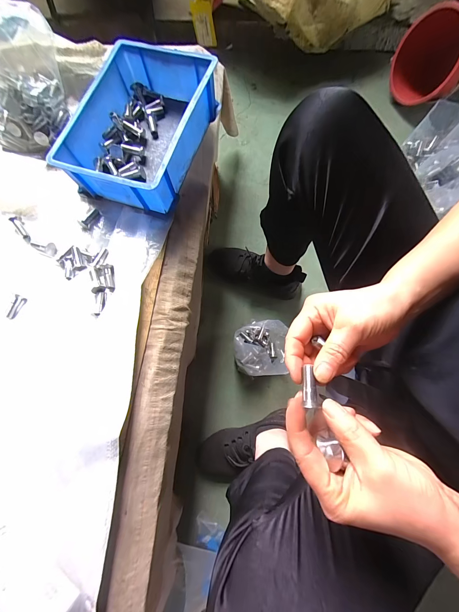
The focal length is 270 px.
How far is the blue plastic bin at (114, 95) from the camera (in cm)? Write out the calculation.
Opposite edges: (170, 48), (100, 196)
Actual size ≈ 25.3 cm
Apparent size = √((170 - 100)² + (196 - 48)²) = 164 px
Distance = focal length × actual size / apparent size = 270 × 25.3 / 164 = 41.7 cm
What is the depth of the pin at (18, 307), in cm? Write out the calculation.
Opposite edges: (20, 295), (9, 319)
Actual size ≈ 3.7 cm
Apparent size = √((20 - 9)² + (319 - 295)²) = 26 px
Distance = focal length × actual size / apparent size = 270 × 3.7 / 26 = 38.4 cm
